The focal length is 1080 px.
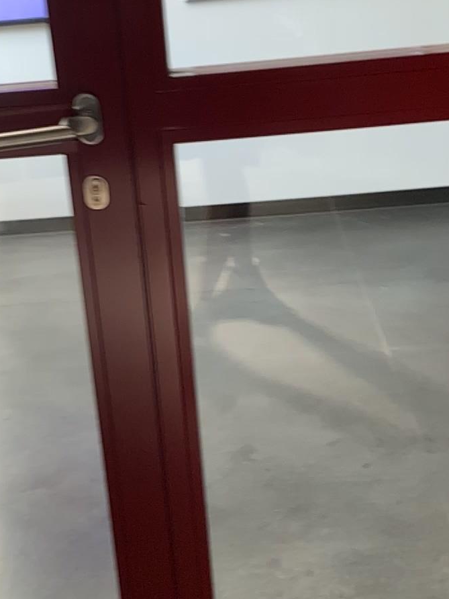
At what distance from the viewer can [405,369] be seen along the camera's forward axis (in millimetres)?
3014

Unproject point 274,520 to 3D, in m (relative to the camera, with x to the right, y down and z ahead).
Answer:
(0.11, 0.49, 2.37)

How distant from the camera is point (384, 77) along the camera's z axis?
144 cm

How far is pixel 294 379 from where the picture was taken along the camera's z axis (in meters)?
2.98

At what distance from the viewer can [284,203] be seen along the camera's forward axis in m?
4.31

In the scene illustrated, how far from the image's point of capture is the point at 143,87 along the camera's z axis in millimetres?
1405

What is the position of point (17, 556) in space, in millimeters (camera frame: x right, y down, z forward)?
(-445, 552, 2291)

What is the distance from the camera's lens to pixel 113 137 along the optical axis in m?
1.44

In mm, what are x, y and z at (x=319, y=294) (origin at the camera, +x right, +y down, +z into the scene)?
(308, -17, 3531)

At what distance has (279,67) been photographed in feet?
4.74

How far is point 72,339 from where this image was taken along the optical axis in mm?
3376

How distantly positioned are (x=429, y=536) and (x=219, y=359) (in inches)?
39.7

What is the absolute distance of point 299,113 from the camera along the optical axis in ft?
4.68
